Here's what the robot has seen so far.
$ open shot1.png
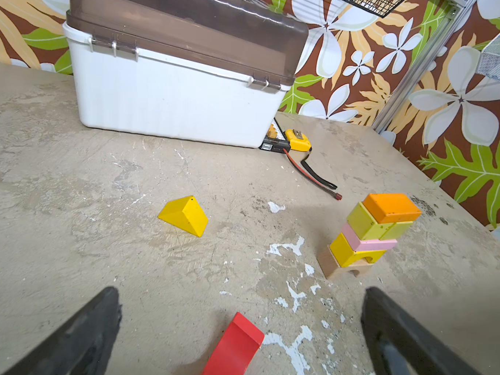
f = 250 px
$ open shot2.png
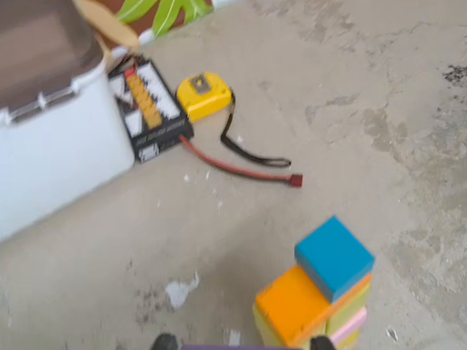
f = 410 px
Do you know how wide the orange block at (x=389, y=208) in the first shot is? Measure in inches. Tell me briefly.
The orange block at (x=389, y=208) in the first shot: about 1.3 inches.
